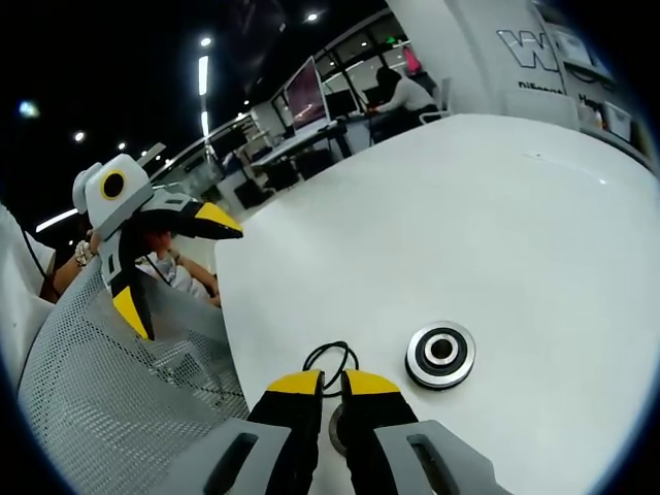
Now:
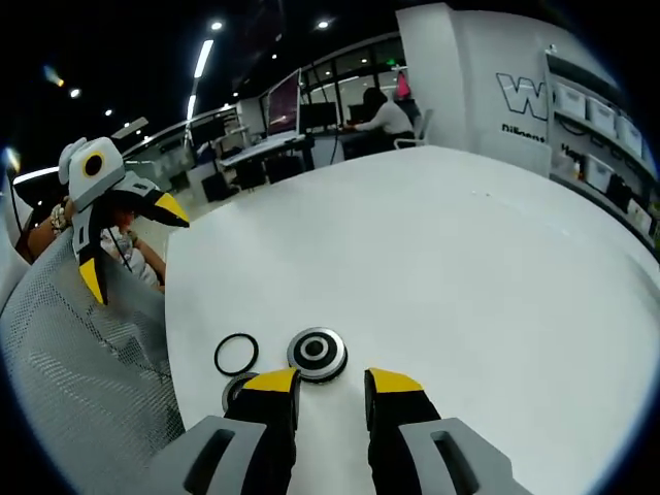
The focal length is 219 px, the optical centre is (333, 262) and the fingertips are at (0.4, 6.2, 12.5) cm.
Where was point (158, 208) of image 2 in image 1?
[200, 221]
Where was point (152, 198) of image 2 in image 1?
[190, 211]
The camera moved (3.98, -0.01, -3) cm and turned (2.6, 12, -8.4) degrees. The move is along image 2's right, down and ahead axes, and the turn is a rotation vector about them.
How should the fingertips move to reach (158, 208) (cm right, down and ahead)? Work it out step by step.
Same point in image 1: (200, 221)
Lens distortion: too large to triangulate
Depth: about 16.4 cm
Right of the camera: about -17.7 cm
Down from the camera: about -5.5 cm
Offset = (right, down, depth) - fingertips = (-17.7, -5.5, 16.4) - (0.4, 6.2, 12.5) = (-18.1, -11.7, 3.9) cm
Between the fingers? no
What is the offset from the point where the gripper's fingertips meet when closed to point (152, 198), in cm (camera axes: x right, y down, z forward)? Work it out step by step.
Same point in image 1: (190, 211)
Lens distortion: too large to triangulate
Depth: about 16.3 cm
Right of the camera: about -19.0 cm
Down from the camera: about -6.7 cm
Offset = (right, down, depth) - fingertips = (-19.0, -6.7, 16.3) - (0.4, 6.2, 12.5) = (-19.4, -12.9, 3.8) cm
Between the fingers? no
